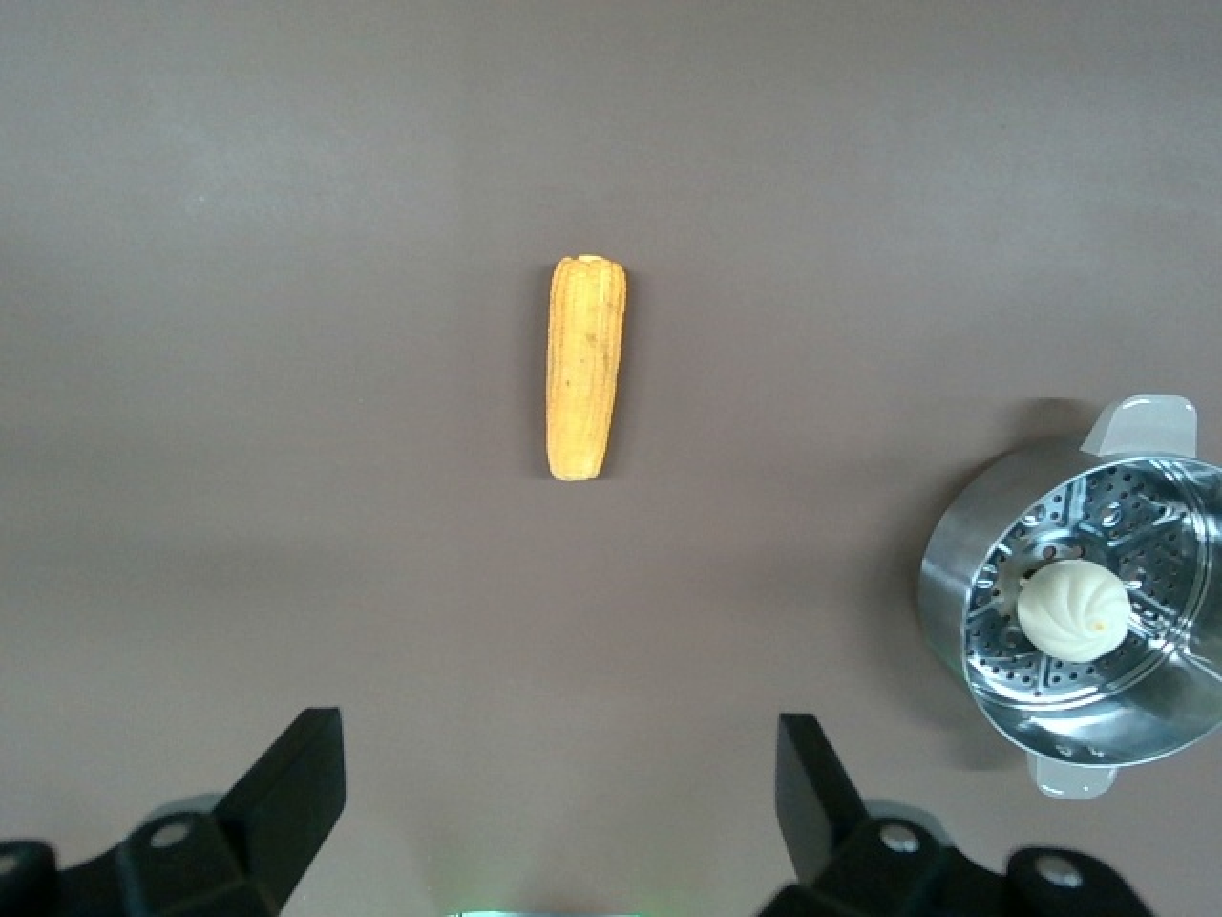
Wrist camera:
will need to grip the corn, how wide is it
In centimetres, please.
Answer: 4.9
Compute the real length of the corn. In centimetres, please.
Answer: 15.6
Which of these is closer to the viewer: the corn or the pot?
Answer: corn
